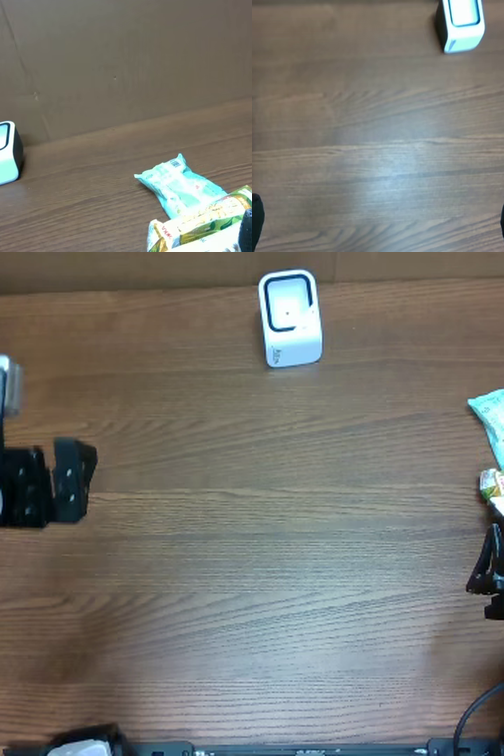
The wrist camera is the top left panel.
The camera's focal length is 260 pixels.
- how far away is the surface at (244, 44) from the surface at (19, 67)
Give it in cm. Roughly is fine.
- around 53 centimetres
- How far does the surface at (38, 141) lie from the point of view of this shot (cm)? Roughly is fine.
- around 67 centimetres
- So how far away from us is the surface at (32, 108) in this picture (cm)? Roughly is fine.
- around 63 centimetres
